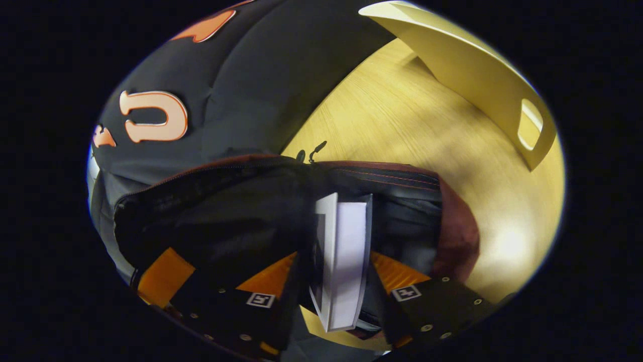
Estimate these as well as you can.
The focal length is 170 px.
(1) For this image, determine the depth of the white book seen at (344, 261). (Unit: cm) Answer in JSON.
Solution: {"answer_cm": 10.5}
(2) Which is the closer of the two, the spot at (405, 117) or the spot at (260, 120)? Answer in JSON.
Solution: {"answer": "spot at (405, 117)"}
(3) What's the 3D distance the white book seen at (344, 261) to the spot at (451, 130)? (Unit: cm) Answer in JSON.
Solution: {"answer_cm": 22.6}
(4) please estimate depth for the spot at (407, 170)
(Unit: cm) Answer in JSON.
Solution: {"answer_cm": 16.8}
